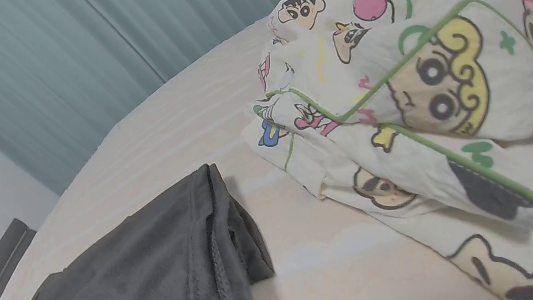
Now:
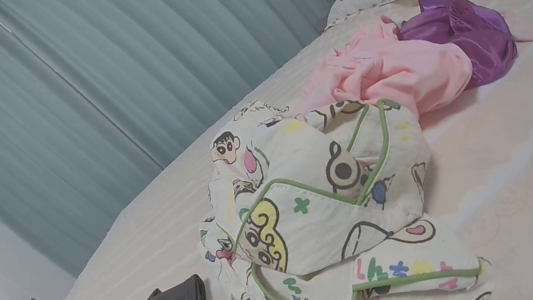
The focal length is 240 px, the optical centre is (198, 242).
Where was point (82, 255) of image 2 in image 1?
[69, 175]
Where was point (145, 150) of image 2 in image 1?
[149, 61]
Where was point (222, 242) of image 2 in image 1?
[304, 110]
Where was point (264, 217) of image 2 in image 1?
[461, 40]
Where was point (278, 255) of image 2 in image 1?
[474, 101]
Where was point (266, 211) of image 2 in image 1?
[465, 32]
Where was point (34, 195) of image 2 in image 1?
[20, 107]
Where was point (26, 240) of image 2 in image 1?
[10, 158]
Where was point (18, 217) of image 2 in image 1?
[2, 132]
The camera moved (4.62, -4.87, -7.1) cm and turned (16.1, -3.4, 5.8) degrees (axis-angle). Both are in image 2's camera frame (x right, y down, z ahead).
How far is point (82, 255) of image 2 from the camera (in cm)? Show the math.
In image 1: (69, 175)
Lens distortion: too large to triangulate
Depth ≈ 229.9 cm
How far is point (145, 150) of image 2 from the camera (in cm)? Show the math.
In image 1: (149, 61)
Lens distortion: too large to triangulate
Depth ≈ 159.3 cm
